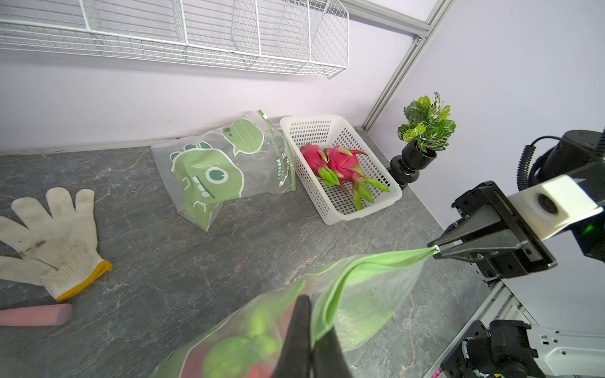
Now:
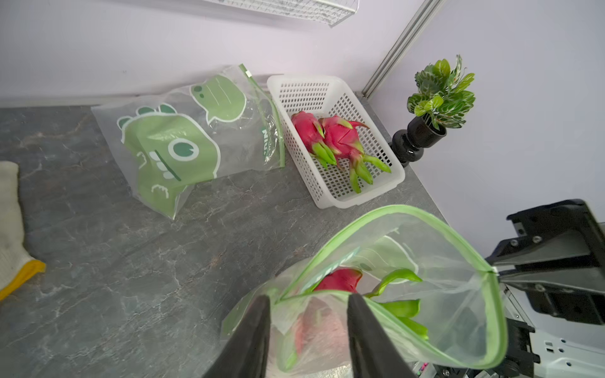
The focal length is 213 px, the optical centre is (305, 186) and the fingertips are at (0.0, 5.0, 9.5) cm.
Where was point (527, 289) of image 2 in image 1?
[473, 260]
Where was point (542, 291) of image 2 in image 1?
[482, 258]
